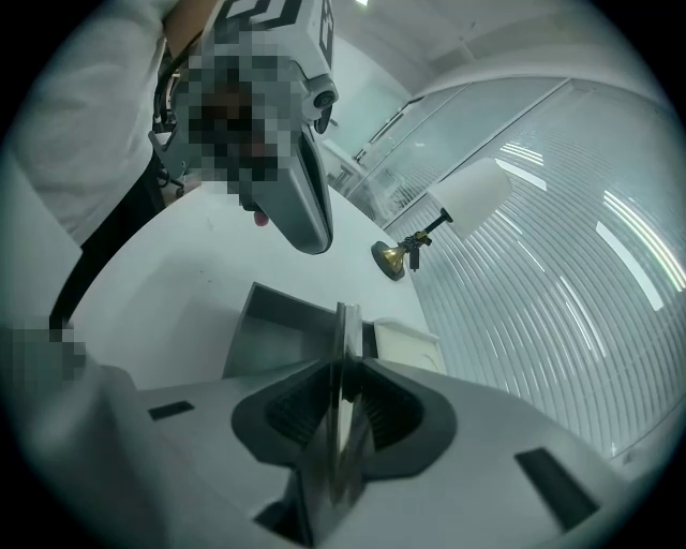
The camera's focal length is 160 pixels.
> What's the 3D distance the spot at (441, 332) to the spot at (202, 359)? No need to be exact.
roughly 51 cm
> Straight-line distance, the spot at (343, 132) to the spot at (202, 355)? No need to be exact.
roughly 309 cm
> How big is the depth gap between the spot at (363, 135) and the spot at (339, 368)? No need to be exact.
roughly 206 cm
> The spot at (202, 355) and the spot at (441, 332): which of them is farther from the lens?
the spot at (441, 332)
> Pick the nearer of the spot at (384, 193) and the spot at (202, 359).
the spot at (202, 359)
